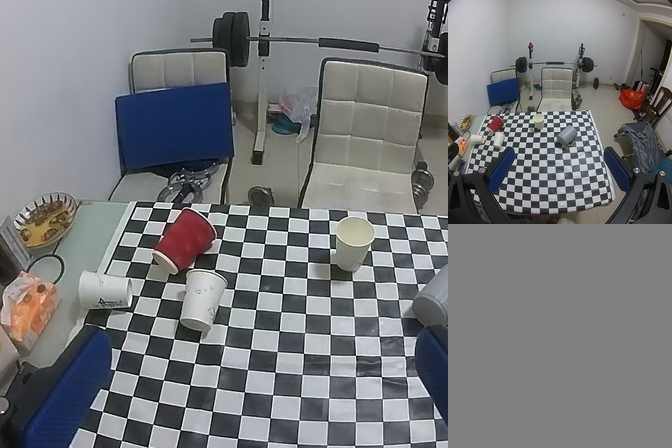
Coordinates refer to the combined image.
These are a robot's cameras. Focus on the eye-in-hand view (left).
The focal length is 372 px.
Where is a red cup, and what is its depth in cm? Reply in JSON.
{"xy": [185, 238], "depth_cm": 68.8}
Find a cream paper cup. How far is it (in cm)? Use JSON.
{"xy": [353, 243], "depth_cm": 65.1}
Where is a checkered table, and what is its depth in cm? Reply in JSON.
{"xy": [289, 413], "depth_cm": 51.1}
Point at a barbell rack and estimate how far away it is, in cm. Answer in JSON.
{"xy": [344, 45], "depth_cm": 189.2}
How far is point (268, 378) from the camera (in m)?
0.554
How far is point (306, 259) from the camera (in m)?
0.729
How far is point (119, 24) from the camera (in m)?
1.206
